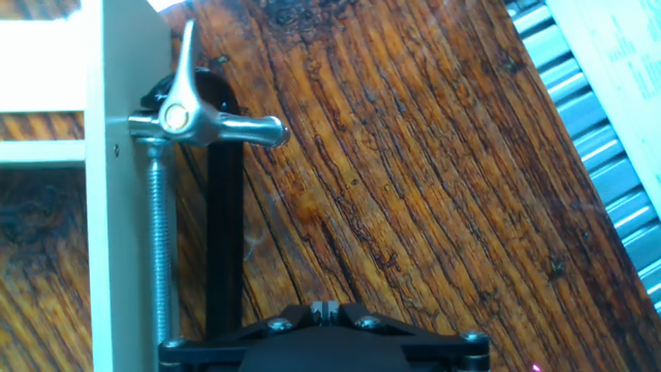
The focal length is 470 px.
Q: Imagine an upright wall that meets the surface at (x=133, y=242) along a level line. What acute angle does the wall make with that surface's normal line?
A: Approx. 87 deg.
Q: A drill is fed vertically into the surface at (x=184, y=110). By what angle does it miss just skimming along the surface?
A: Approx. 79 deg.
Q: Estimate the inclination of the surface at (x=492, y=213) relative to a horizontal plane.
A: Approx. 0 deg.
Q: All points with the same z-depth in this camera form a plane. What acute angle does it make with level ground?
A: Approx. 5 deg.
